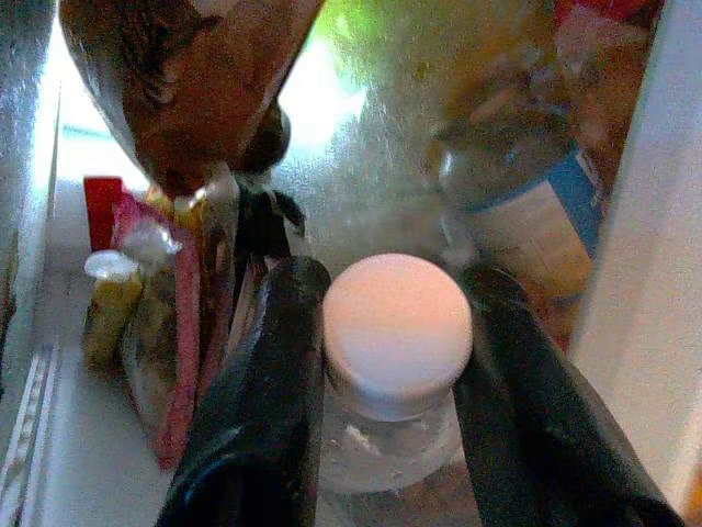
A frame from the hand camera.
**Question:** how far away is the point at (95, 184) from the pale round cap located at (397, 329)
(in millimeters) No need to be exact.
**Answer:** about 420 millimetres

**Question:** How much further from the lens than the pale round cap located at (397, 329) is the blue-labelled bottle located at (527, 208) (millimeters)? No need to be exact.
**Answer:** about 163 millimetres

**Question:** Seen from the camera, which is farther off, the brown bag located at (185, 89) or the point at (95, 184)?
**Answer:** the point at (95, 184)

